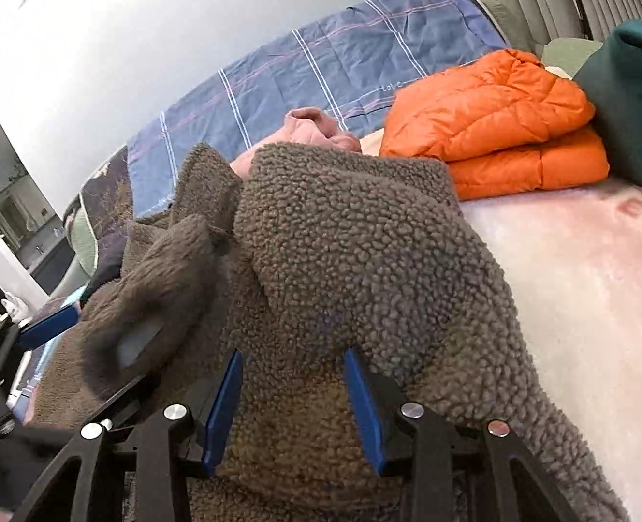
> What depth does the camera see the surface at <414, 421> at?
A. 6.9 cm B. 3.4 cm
A
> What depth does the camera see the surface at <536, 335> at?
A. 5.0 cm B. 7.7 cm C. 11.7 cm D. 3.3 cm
C
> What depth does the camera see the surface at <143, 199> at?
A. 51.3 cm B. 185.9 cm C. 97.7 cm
C
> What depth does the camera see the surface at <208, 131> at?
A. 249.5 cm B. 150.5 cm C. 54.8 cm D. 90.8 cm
D
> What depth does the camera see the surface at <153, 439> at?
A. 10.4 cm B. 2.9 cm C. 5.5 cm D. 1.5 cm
C
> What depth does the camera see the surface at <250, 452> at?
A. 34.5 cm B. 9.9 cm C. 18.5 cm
B
